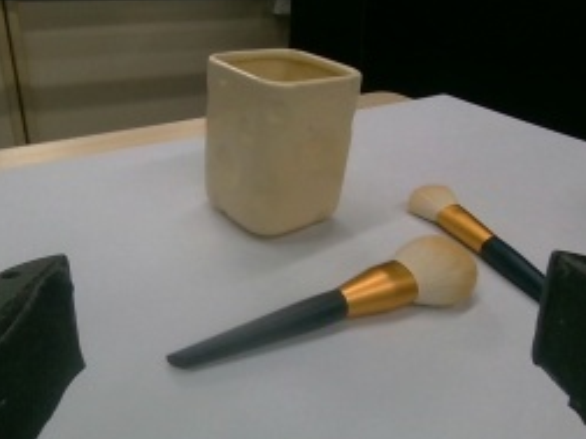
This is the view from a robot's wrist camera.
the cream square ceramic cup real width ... 96mm.
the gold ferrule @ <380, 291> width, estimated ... 23mm.
